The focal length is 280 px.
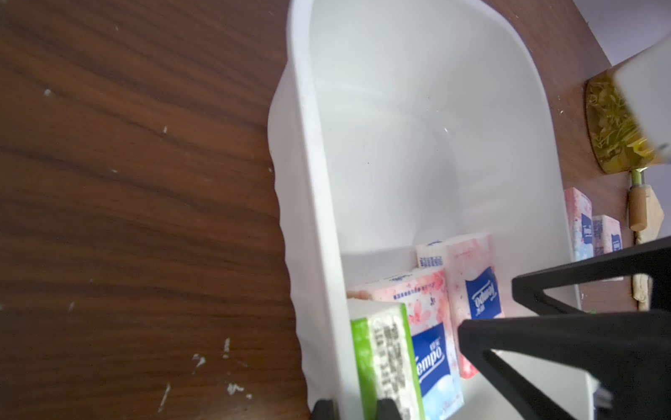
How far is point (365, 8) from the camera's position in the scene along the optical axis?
130mm

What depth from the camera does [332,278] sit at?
8.1cm

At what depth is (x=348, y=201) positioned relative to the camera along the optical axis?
159 millimetres

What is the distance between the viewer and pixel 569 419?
0.094 metres

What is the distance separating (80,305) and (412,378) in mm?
119

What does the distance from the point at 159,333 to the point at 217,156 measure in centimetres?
7.0

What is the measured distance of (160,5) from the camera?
131 mm

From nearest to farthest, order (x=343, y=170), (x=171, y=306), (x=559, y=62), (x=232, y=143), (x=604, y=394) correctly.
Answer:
(x=604, y=394) < (x=171, y=306) < (x=232, y=143) < (x=343, y=170) < (x=559, y=62)

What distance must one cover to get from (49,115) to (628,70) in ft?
0.613

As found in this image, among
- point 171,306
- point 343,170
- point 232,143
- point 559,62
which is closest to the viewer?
point 171,306

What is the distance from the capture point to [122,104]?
0.387 feet

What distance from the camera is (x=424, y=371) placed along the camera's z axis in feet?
0.427

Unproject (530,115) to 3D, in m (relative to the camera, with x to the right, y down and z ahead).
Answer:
(0.125, -0.056, 0.176)

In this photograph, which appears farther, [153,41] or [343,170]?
[343,170]

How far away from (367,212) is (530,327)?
0.096 meters

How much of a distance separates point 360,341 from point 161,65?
12.7cm

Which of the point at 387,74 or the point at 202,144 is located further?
the point at 387,74

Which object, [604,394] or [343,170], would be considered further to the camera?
[343,170]

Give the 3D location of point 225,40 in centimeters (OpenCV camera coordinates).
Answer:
(-4.9, -7.1, 14.2)

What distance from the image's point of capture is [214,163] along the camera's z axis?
0.130 metres

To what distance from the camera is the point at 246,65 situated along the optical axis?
0.145 m

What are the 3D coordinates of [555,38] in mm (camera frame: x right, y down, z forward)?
(280, -201, 357)
